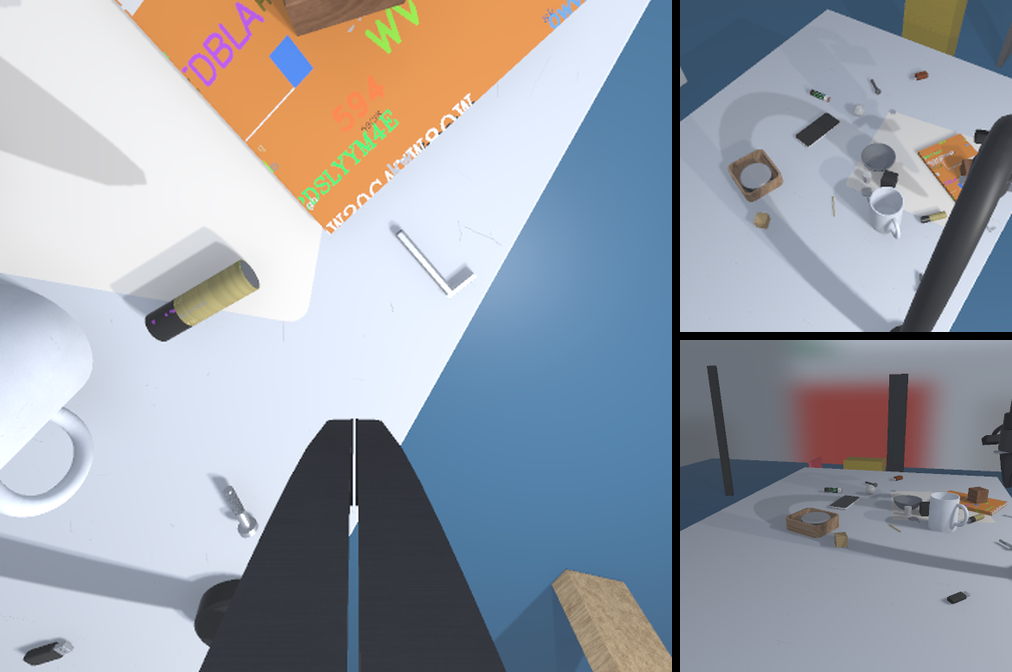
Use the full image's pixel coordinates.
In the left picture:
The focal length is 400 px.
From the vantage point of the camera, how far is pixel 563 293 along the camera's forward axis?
108.4 centimetres

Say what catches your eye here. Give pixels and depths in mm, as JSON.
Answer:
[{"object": "battery", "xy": [201, 301], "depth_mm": 218}, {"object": "hex key", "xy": [431, 268], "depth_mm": 223}, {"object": "bolt", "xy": [241, 512], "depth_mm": 306}, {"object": "USB stick", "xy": [48, 652], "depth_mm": 396}]

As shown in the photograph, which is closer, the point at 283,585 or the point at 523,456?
the point at 283,585

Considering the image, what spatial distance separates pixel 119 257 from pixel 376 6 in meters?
0.174

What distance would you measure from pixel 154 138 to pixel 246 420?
0.579 ft

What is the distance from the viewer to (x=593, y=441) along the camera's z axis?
133.3 cm

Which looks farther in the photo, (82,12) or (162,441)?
(162,441)

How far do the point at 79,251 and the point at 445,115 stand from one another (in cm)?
20.3

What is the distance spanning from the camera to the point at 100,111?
0.193m

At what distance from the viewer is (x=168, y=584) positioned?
14.30 inches

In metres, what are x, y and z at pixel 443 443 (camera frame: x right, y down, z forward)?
(0.365, 0.367, 1.334)

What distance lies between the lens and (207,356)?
0.836 ft

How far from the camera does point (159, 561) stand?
34.8 centimetres

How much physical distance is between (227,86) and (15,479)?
0.311m

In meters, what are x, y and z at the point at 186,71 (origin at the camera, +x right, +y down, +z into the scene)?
(-0.064, -0.114, 0.175)

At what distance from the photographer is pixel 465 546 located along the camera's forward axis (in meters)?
1.587

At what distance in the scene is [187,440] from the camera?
28.6 cm
